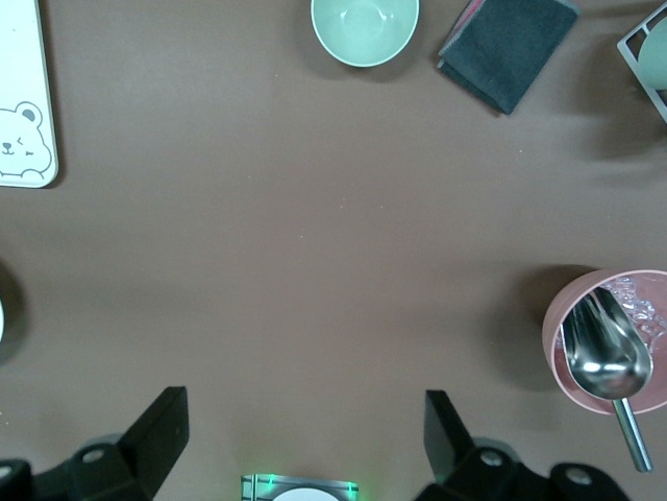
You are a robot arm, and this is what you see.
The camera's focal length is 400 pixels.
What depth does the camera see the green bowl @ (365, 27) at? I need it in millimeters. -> Depth: 490 millimeters.
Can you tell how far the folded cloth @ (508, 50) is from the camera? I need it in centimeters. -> Somewhere near 48.7 centimeters.
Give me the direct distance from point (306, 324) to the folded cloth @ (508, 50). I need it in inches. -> About 17.6 inches apart.
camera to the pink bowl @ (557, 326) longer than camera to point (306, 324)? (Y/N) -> N
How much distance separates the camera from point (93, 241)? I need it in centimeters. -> Roughly 58.0 centimeters from the viewpoint.
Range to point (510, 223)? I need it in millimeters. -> Somewhere near 556 millimeters.
